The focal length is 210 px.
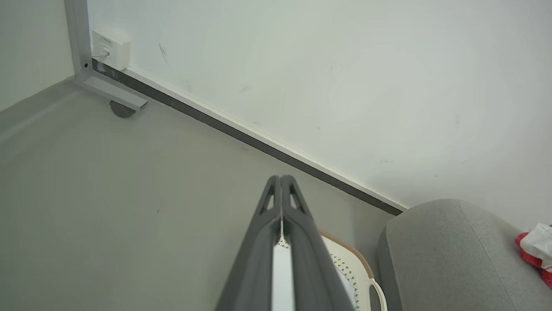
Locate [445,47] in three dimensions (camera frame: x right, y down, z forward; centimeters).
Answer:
(43.8, -30.2, 52.6)

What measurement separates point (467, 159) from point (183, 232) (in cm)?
94.4

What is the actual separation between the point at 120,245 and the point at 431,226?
755mm

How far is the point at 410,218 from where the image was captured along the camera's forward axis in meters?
0.622

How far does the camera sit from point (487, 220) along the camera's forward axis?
1.665ft

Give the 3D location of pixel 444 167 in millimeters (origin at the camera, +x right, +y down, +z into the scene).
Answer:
(621, 13, 761)

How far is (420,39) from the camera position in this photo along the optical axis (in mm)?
525

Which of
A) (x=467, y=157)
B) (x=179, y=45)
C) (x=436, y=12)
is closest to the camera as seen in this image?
(x=436, y=12)

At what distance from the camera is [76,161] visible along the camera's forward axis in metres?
0.501

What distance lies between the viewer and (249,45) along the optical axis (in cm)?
59.7

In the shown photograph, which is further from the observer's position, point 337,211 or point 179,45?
point 337,211

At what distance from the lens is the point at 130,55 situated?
2.178 ft

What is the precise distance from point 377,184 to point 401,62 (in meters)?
0.472

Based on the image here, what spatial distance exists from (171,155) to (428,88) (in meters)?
0.782

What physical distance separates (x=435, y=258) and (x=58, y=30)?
41.16 inches

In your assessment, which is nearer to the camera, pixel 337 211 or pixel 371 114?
pixel 371 114

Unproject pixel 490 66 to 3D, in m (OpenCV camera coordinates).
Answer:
(0.575, -0.261, 0.533)

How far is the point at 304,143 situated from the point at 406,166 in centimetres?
39.3

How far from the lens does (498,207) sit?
2.753 ft

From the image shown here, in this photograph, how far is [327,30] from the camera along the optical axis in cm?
54.7

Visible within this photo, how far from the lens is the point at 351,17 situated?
0.519m

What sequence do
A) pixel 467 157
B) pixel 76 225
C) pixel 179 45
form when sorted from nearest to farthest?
1. pixel 76 225
2. pixel 179 45
3. pixel 467 157

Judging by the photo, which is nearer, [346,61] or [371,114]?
[346,61]
